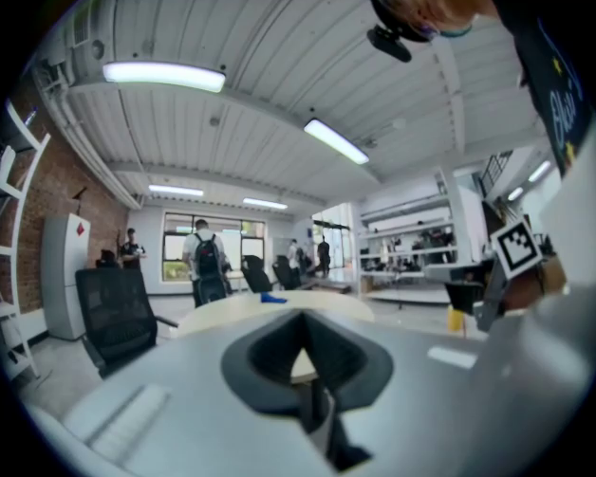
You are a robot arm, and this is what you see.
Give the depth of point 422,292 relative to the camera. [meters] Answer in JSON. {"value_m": 2.119}
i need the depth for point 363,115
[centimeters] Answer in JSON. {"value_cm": 149.9}
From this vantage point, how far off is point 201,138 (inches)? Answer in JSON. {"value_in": 68.4}
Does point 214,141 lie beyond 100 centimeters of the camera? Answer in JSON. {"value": true}
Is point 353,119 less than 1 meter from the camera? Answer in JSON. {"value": false}
